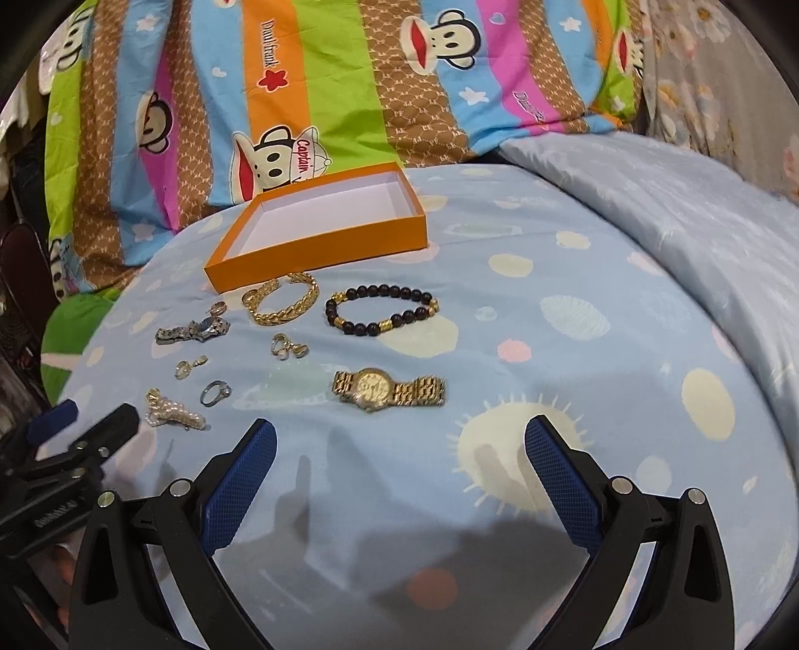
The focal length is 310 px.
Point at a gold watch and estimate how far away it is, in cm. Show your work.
Location: (370, 389)
Endpoints: (332, 390), (445, 390)
Size in pixels = 445 - 332 = 113 px
Physical size ≈ 5.7 cm
Distance from the camera = focal length * physical size / size in pixels = 310 * 5.7 / 113 = 15.6 cm
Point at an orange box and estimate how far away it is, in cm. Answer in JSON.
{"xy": [364, 213], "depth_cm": 33.4}
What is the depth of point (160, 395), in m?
0.169
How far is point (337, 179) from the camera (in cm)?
38.8
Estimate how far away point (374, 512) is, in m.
0.117
